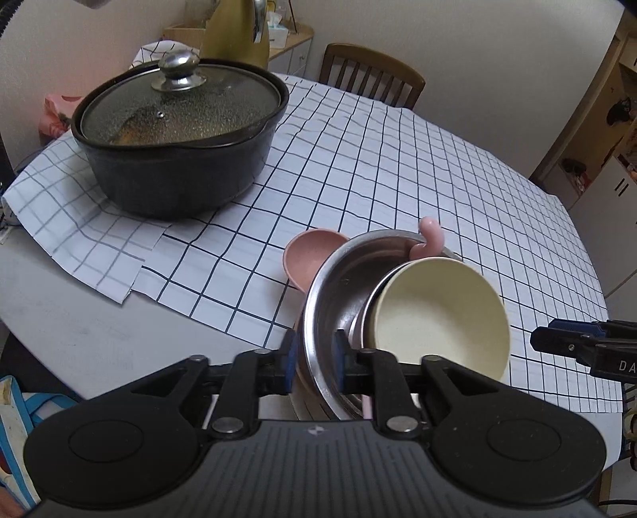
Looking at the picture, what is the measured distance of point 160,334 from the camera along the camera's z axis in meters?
0.250

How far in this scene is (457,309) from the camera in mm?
217

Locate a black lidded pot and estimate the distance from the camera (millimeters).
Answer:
(179, 136), 235 millimeters

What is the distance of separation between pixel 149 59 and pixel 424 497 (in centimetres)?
76.3

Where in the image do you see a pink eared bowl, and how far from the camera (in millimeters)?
[307, 255], 279 millimeters

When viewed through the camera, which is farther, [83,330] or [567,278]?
[567,278]

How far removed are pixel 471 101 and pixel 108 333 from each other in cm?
149.9

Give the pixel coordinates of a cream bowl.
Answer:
(442,315)

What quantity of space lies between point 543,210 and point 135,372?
0.891m

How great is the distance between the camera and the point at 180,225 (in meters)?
0.322

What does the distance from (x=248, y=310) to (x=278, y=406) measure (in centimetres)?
9.7

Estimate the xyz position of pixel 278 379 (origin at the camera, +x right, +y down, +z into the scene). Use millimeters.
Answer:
(-13, 39, 95)

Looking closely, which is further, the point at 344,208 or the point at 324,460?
the point at 344,208

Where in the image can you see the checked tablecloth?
[398,179]

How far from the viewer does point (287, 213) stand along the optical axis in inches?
14.76

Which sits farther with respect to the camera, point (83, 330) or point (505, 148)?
point (505, 148)

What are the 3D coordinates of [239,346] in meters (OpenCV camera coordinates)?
(-0.071, 0.077, 0.264)

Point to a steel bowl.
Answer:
(339,279)

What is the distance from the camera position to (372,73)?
110.5cm

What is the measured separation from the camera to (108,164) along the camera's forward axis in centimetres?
22.5

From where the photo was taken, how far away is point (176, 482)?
0.126 feet

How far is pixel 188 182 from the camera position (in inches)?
10.48
